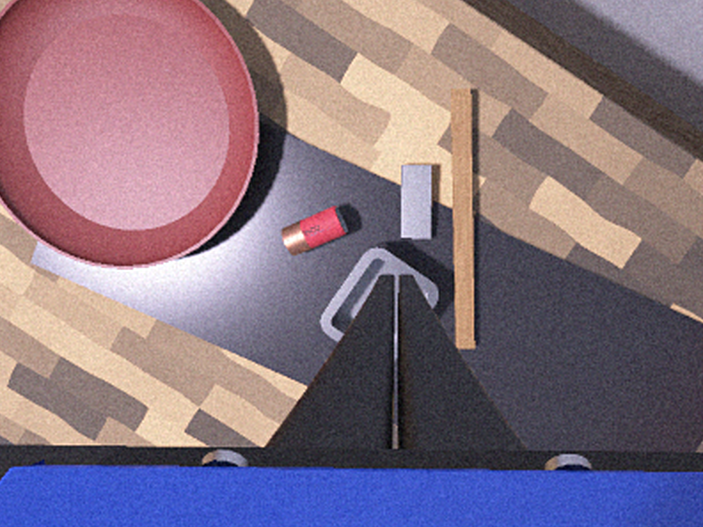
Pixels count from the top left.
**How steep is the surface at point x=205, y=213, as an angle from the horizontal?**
27°.

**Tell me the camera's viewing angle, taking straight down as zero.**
12°.

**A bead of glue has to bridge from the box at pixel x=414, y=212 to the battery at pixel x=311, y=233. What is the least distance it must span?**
0.045 m.

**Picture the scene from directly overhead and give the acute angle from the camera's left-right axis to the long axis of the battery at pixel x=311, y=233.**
24°.

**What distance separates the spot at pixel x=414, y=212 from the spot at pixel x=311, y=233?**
0.088 m.

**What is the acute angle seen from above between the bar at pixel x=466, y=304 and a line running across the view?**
87°.

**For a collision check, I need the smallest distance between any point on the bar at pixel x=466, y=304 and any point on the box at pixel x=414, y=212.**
0.017 m.

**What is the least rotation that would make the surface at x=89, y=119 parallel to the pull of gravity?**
90°.

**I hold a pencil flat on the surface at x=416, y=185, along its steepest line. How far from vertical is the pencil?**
90°.

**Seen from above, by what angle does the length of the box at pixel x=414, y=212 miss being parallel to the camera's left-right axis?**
90°.

